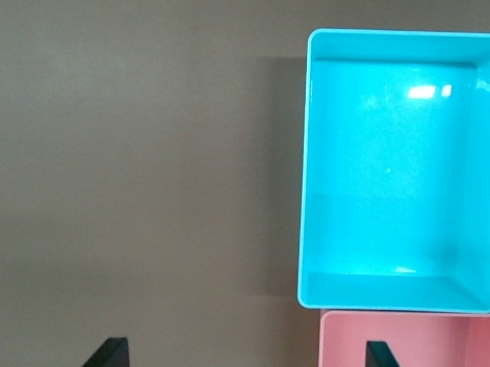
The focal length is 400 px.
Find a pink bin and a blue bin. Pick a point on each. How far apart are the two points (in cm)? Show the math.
Pink bin: pixel (456, 355), depth ≈ 59.5 cm
Blue bin: pixel (412, 112), depth ≈ 54.8 cm
Difference across the image ≈ 35.9 cm
Depth difference = 59.5 − 54.8 = 4.7 cm
Total distance = √(difference across the image² + depth difference²) = √(35.9² + 4.7²) = 36.2 cm
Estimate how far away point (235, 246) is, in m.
0.581
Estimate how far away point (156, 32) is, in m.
0.539
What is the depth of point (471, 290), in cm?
53.1
